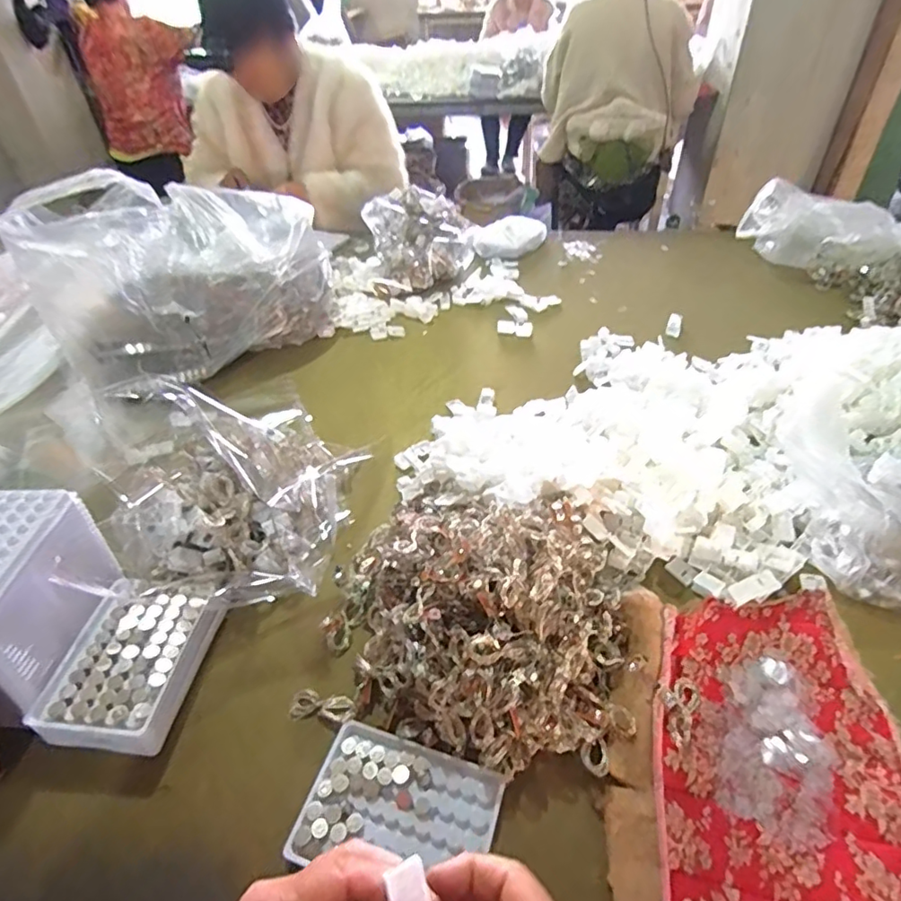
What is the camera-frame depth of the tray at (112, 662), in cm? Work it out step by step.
Opposite edges: (160, 589), (84, 749)
True size across the line of sight ≈ 14.5 cm
Size in pixels = √((160 − 84)² + (749 − 589)²) = 177 px
Focal length ≈ 550 px
Distance = focal length × true size ÷ size in pixels = 550 × 14.5 ÷ 177 = 45.1 cm
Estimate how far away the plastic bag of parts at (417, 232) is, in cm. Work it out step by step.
Opposite edges: (403, 189), (440, 285)
True size across the line of sight ≈ 18.6 cm
Size in pixels = √((440 − 403)² + (285 − 189)²) = 103 px
Distance = focal length × true size ÷ size in pixels = 550 × 18.6 ÷ 103 = 99.3 cm
